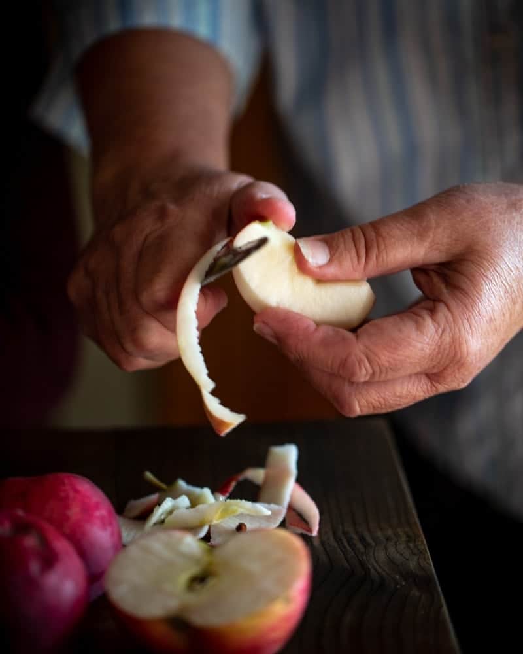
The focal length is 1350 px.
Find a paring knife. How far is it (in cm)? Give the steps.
Position in the image: (231, 258)
Opposite edges: (201, 282), (265, 236)
Size in pixels = sqrt((265 - 201)**2 + (282 - 236)**2) = 79 px
Actual size ~ 3.3 cm
Depth = focal length * actual size / size in pixels = 1350 * 3.3 / 79 = 56.4 cm
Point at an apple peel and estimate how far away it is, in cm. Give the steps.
Position in the image: (193, 344)
Opposite edges: (193, 266), (219, 435)
Size in pixels = sqrt((219 - 193)**2 + (435 - 266)**2) = 171 px
Actual size ~ 7.2 cm
Depth = focal length * actual size / size in pixels = 1350 * 7.2 / 171 = 56.8 cm
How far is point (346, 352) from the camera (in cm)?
55.9
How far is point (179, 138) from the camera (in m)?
0.727
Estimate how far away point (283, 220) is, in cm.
58.3
